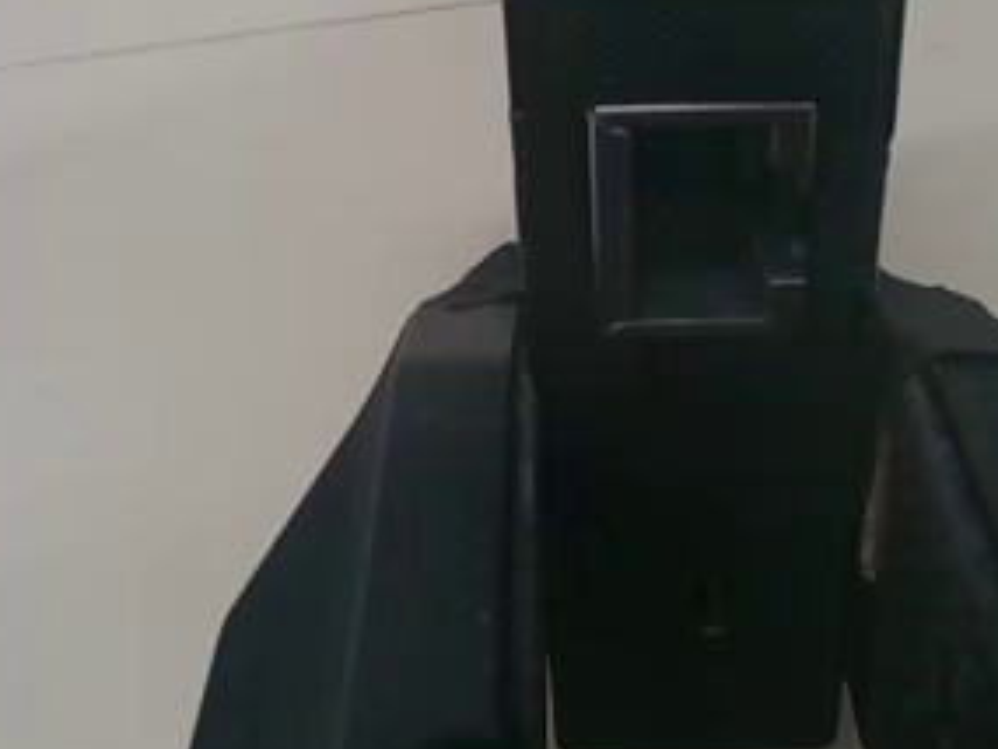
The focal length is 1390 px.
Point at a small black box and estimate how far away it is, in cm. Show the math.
Pixel: (695, 43)
Edge pixels: (523, 250), (877, 250)
Size in pixels = 877 - 523 = 354 px
Real size ≈ 2.0 cm
Distance = focal length × real size / size in pixels = 1390 × 2.0 / 354 = 7.9 cm
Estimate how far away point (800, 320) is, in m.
0.078
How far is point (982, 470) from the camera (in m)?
0.068
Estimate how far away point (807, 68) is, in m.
0.073
